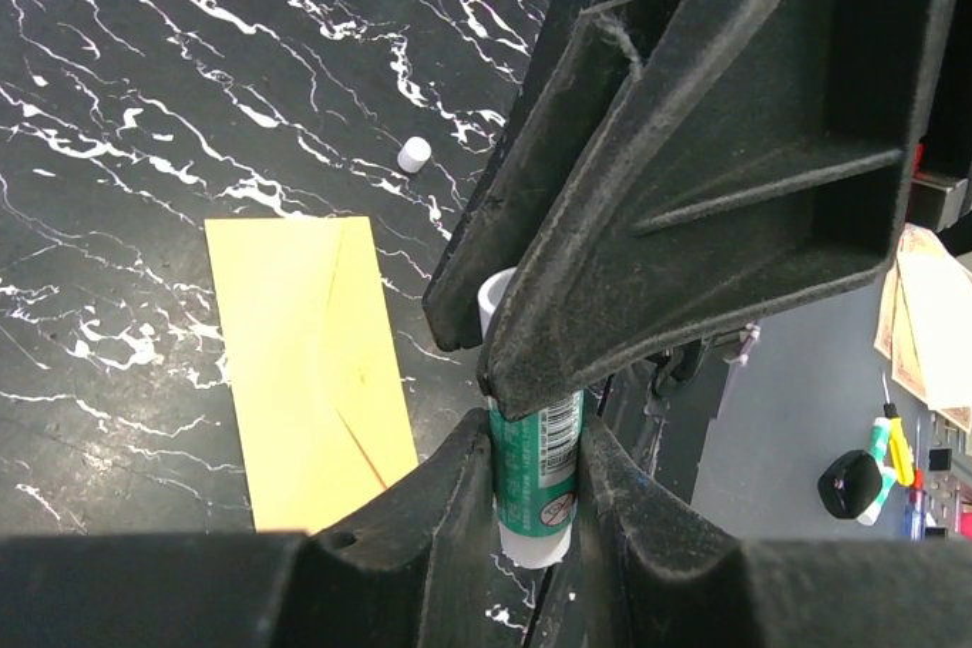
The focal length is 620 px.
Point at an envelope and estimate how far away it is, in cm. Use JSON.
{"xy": [310, 359], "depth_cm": 41.3}
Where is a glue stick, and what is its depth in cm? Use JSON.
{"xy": [532, 440], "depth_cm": 12.1}
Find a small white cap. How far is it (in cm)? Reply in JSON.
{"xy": [416, 150], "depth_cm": 47.3}
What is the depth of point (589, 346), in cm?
10.7
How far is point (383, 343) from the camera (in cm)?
44.3
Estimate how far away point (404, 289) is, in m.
0.464
